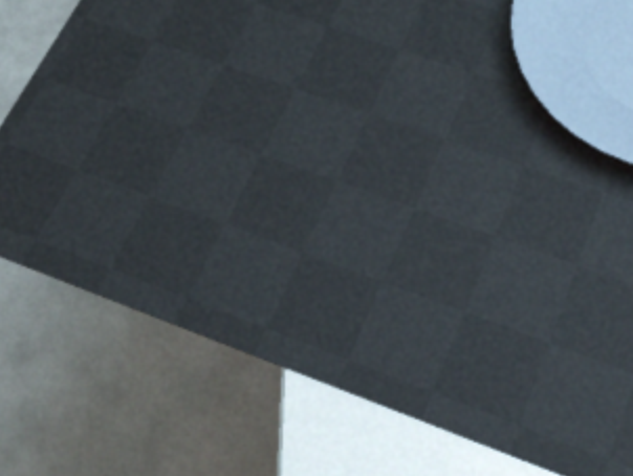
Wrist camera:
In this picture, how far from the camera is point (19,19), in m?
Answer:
1.635 meters.
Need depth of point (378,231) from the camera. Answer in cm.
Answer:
It's roughly 44.5 centimeters from the lens.
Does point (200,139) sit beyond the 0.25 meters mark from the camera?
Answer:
Yes
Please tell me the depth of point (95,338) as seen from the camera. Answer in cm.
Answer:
139.6 centimeters or so.
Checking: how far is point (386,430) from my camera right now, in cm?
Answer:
Roughly 40.9 centimeters.
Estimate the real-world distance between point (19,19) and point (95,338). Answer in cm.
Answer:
About 56.4 centimeters.
